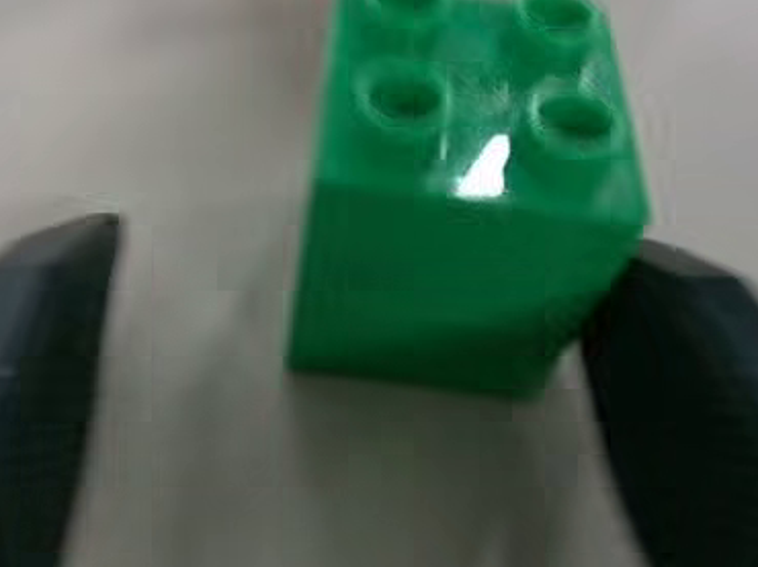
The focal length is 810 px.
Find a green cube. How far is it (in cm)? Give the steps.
Position in the image: (476, 213)
Endpoints: (317, 164), (648, 207)
Size in the image = √((648 − 317)² + (207 − 164)²) = 334 px
True size ≈ 3.2 cm
Distance = focal length × true size ÷ size in the image = 810 × 3.2 ÷ 334 = 7.8 cm
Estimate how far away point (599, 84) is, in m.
0.087
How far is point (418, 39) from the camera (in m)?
0.088
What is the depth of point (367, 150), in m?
0.079
